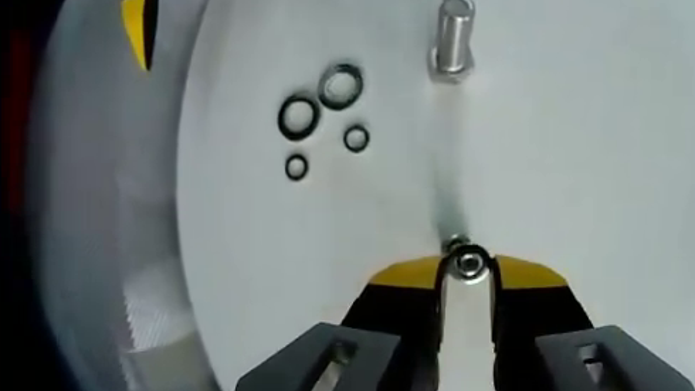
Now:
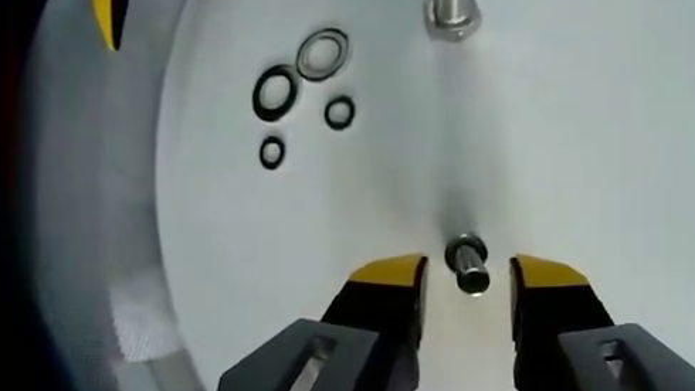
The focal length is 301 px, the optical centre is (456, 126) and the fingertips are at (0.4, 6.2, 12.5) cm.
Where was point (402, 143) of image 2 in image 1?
[407, 166]
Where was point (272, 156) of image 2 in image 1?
[296, 170]
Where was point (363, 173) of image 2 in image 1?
[375, 189]
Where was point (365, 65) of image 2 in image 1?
[378, 98]
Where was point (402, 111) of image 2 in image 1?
[408, 139]
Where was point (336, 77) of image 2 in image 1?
[353, 107]
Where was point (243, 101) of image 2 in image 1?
[268, 121]
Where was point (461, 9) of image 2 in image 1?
[459, 59]
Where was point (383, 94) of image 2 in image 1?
[394, 125]
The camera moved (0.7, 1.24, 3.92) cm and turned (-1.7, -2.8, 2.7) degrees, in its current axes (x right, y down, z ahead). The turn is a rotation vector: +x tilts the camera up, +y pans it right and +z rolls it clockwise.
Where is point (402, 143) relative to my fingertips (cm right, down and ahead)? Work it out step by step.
In image 1: (407, 166)
Lens distortion: small
Corrected for the turn = (407, 166) rotated by (1.7, 2.8, -2.7) degrees = (424, 159)
Shift in x = 424 − 402 = 22 px
Pixels from centre = 424 − 456 = -32 px
Depth = (focal length × move right − pixels from centre × move ahead) / shift = (301 × 0.7 − (-32) × 3.92) / 22 = (210.7 − (-125.44)) / 22 = 336.14 / 22 = 15.3 cm
Right of the camera = (x − centre x) × depth / focal length = (402 − 456) × 15.3 / 301 = -2.7 cm
Down from the camera = (y − centre y) × depth / focal length = (143 − 126) × 15.3 / 301 = 0.9 cm
Offset = (right, down, depth) − fingertips = (-2.7, 0.9, 15.3) − (0.4, 6.2, 12.5) = (-3.1, -5.3, 2.8) cm
Between the fingers? no
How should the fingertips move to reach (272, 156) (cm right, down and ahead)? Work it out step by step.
In image 1: (296, 170)
Lens distortion: too large to triangulate
Depth ≈ 14.5 cm
Right of the camera ≈ -10.3 cm
Down from the camera ≈ 1.7 cm
Offset = (right, down, depth) − fingertips = (-10.3, 1.7, 14.5) − (0.4, 6.2, 12.5) = (-10.7, -4.5, 2.0) cm
Between the fingers? no
